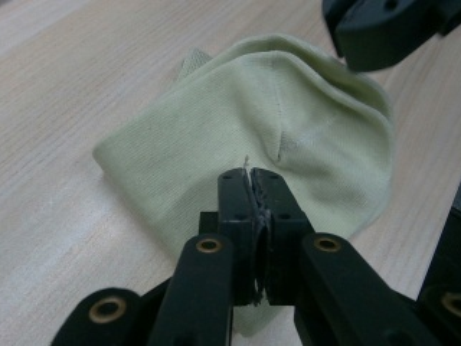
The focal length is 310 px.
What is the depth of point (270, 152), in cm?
10.6
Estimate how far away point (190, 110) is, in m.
0.102
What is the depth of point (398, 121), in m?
0.153
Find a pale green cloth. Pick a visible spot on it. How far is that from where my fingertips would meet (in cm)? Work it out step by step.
Where the fingertips would meet: pixel (250, 193), depth ≈ 11.4 cm
Pale green cloth: pixel (268, 104), depth ≈ 10.5 cm
Ahead = object depth - fingertip depth = 10.5 - 11.4 = -0.9 cm
Right of the fingertips ≈ 0.6 cm
Down from the fingertips ≈ -3.1 cm
Distance = √(ahead² + right² + down²) = √((-0.9)² + 0.6² + (-3.1)²) = 3.3 cm
